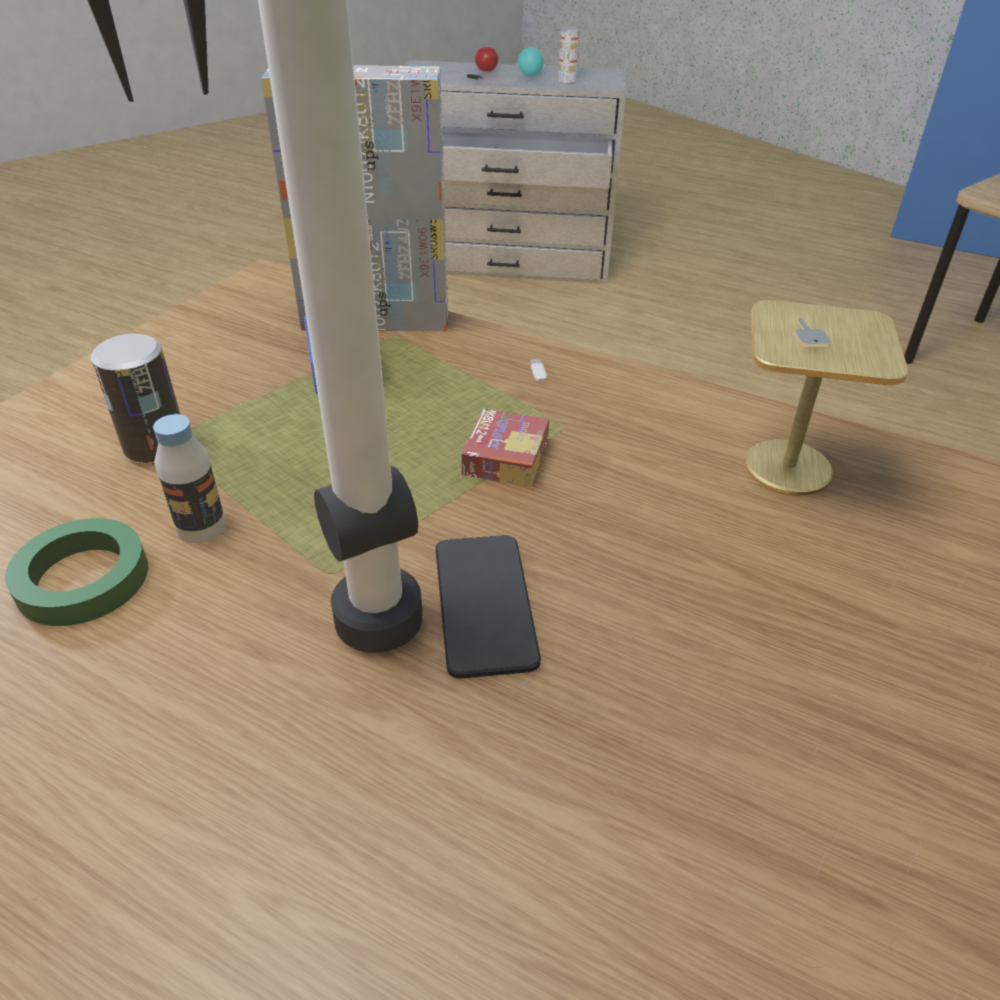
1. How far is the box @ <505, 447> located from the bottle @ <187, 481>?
Roughly 31.0 centimetres.
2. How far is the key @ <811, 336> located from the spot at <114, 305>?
Roughly 228.2 centimetres.
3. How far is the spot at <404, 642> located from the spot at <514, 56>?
Roughly 476.4 centimetres.
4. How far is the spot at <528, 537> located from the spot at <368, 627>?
Roughly 19.9 centimetres.
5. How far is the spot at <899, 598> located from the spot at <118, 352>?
Roughly 76.9 centimetres.
